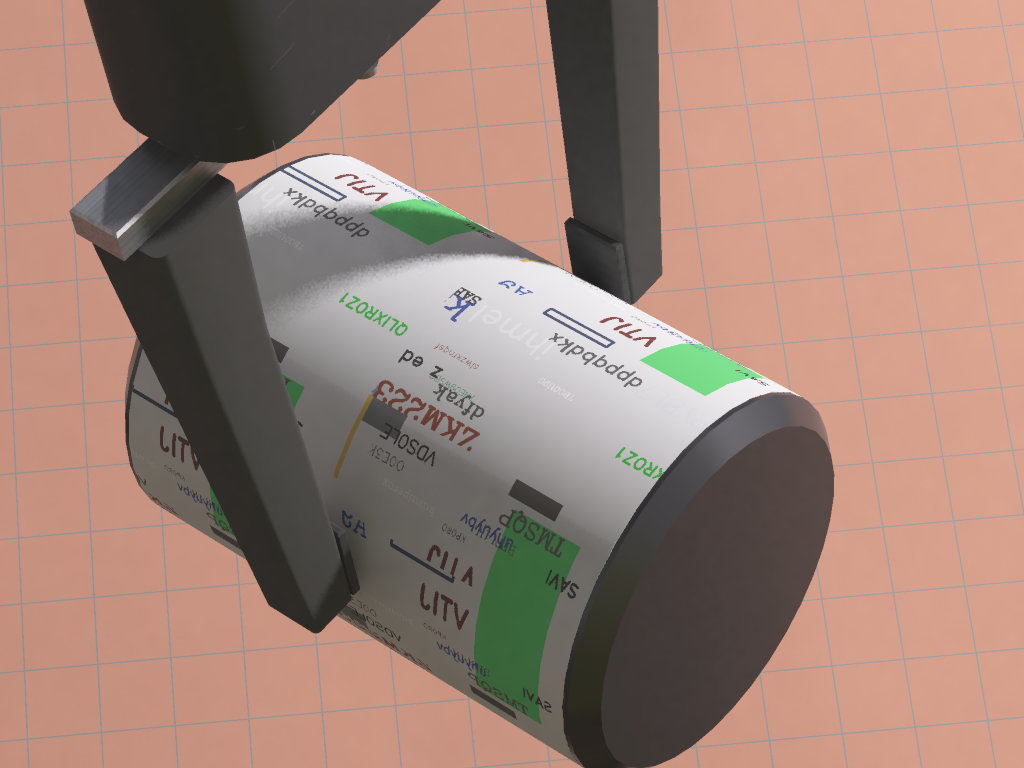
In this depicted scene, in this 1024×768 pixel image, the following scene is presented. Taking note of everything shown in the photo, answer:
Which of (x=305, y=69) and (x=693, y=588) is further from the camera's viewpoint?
(x=693, y=588)

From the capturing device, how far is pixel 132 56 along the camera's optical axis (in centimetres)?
51.8

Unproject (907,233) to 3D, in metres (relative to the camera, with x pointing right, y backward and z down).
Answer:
(0.109, -1.004, -0.042)

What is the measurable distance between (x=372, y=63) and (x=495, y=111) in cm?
48.5

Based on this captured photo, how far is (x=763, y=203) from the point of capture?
100.8 centimetres

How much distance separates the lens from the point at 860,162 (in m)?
1.014

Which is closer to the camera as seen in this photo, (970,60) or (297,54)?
(297,54)

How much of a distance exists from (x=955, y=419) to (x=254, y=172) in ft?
0.673

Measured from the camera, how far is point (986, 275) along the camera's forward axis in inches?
39.30

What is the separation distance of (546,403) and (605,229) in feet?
0.163

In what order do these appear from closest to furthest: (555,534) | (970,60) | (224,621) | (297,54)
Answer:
1. (297,54)
2. (555,534)
3. (224,621)
4. (970,60)

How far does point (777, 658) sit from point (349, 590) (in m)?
0.338

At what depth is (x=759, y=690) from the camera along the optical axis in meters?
0.942

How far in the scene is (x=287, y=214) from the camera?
643 millimetres

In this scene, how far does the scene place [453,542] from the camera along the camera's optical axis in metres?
0.609

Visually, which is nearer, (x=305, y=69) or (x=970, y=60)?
(x=305, y=69)

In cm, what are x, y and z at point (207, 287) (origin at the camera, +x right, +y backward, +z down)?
(-4.5, -54.3, -1.4)

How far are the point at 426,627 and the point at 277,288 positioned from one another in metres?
0.065

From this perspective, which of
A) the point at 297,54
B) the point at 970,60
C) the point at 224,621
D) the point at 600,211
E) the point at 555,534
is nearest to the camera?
the point at 297,54

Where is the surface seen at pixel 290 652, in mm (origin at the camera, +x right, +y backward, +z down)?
(-58, -946, 70)

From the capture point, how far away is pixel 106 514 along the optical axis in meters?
0.963

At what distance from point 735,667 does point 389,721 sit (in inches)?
12.04

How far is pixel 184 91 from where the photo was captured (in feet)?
1.696
